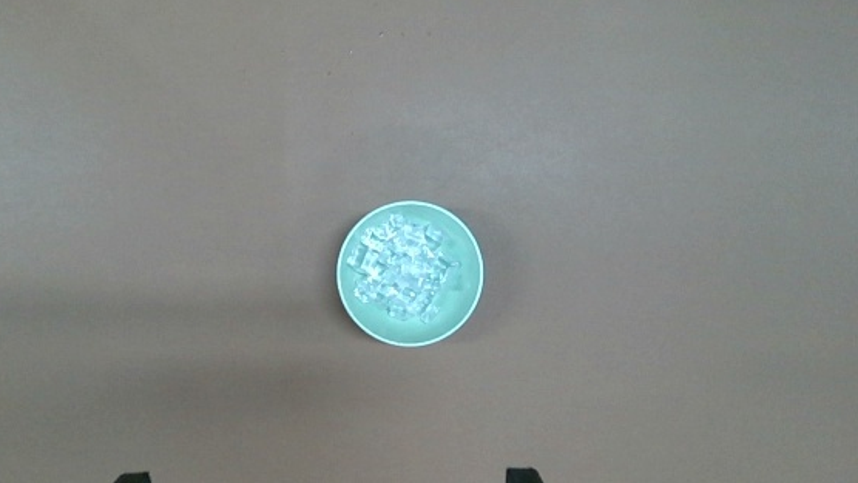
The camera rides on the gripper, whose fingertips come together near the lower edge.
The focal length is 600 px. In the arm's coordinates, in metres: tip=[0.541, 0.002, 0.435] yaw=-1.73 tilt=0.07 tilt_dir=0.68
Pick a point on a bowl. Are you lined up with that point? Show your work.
Bowl: pixel (411, 275)
Spot straight below the gripper: (375, 293)
Offset right in the image ≈ 0.036 m
Offset up in the image ≈ 0.017 m
Image right, in the arm's axes = (cos(yaw), sin(yaw)) = (cos(-1.73), sin(-1.73)) = (-0.159, -0.987)
Image up, in the arm's axes = (-sin(yaw), cos(yaw)) = (0.987, -0.159)
Move = offset right * image right + offset up * image up = 0.036 * (-0.159, -0.987) + 0.017 * (0.987, -0.159) = (0.011, -0.038) m
Target = tip + move = (0.541, 0.002) + (0.011, -0.038) = (0.552, -0.036) m
Distance to move = sqrt(0.011^2 + (-0.038)^2) = 0.040 m
Lined up (within 0.02 m)? 0.040 >= 0.02, so no
